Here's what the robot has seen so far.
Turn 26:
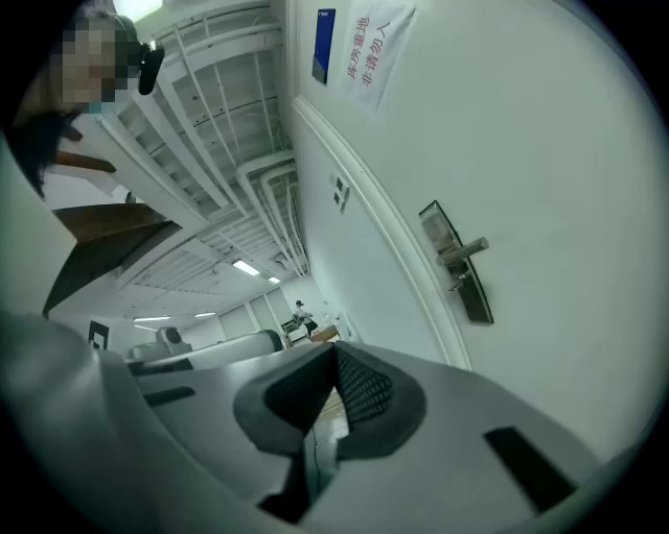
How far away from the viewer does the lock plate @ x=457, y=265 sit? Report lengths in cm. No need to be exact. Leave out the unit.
31
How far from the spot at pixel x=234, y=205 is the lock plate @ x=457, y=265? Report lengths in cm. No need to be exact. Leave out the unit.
200
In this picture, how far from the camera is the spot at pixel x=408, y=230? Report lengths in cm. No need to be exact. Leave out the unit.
43
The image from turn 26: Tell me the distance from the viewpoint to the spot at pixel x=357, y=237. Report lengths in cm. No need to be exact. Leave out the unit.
80
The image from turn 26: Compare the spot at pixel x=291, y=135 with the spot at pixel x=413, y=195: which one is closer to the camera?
spot at pixel x=413, y=195
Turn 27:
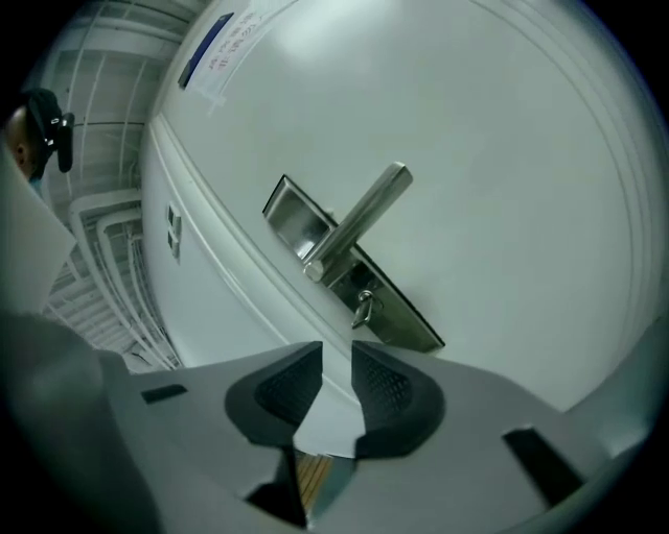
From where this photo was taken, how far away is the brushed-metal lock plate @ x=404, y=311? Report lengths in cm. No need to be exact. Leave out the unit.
19
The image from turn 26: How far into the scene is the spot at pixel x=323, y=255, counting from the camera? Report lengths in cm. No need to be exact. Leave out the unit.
183
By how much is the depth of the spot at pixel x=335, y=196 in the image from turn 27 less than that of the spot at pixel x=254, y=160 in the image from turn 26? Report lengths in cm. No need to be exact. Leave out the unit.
85
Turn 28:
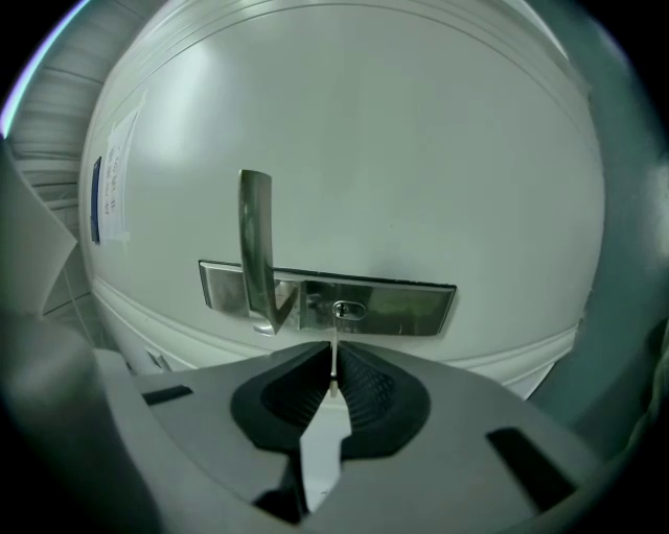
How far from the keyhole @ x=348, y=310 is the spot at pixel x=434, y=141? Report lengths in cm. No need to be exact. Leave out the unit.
20
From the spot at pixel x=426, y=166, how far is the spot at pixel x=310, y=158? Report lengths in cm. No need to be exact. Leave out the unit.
12
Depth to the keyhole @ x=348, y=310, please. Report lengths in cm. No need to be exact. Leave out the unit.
17
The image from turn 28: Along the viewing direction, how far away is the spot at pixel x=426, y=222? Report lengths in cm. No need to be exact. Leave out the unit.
15
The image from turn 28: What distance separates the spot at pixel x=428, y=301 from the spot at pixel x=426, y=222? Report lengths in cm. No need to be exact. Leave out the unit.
9
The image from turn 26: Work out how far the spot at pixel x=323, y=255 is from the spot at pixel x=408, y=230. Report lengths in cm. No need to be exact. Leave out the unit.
144
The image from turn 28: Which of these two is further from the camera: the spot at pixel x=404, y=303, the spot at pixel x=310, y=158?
spot at pixel x=404, y=303
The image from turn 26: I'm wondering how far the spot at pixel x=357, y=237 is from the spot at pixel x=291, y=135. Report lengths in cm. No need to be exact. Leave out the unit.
99
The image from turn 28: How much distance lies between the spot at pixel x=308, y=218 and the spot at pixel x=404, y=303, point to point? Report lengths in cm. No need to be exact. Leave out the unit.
14
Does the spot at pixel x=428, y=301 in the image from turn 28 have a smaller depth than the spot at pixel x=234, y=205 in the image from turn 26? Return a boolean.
true
